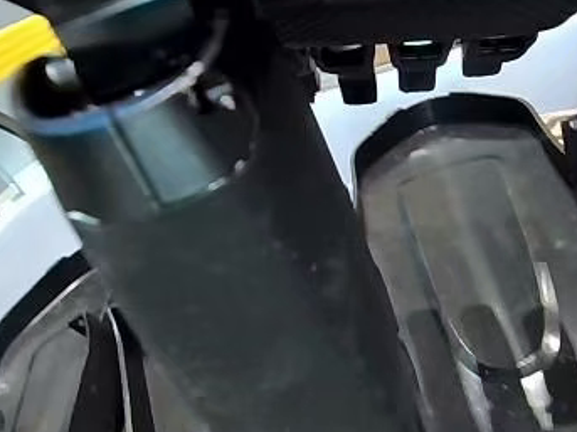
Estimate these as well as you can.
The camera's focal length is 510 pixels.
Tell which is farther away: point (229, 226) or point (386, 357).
point (386, 357)
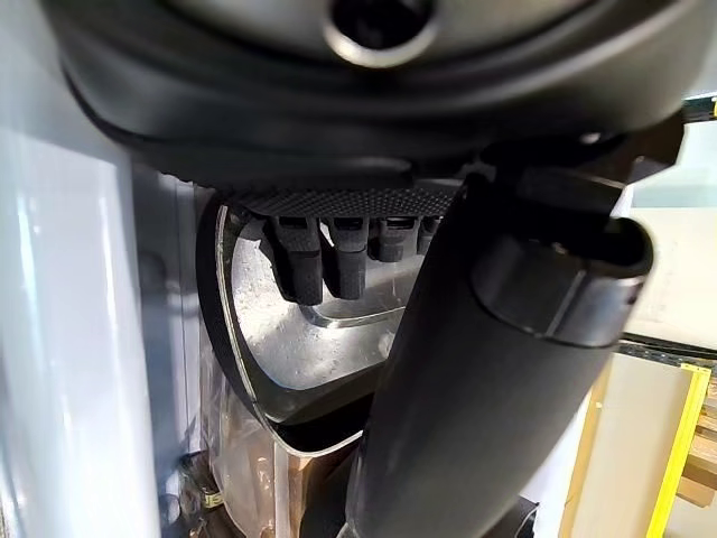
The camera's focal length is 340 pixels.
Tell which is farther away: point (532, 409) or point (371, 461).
point (371, 461)
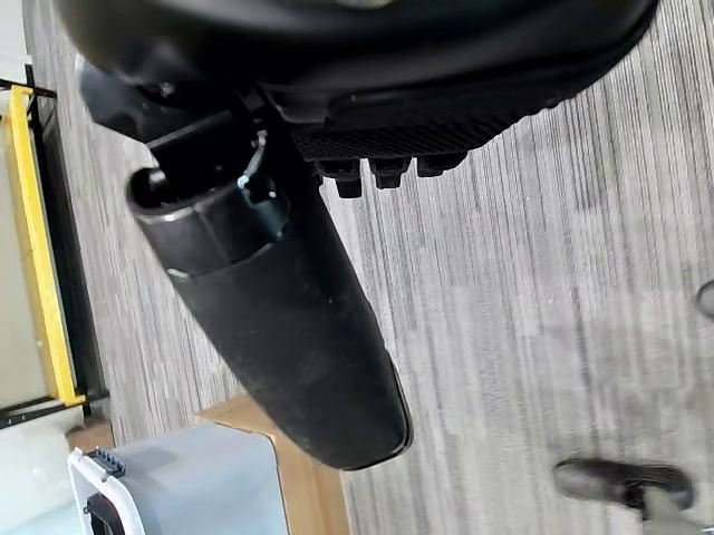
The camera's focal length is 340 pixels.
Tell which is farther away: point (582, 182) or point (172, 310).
point (172, 310)
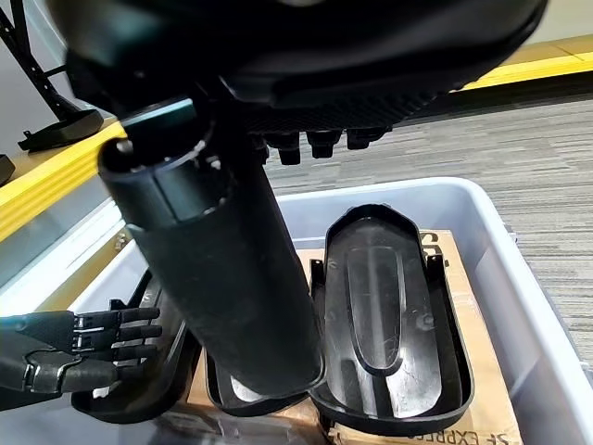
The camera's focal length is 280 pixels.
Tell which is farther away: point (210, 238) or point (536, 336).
point (536, 336)
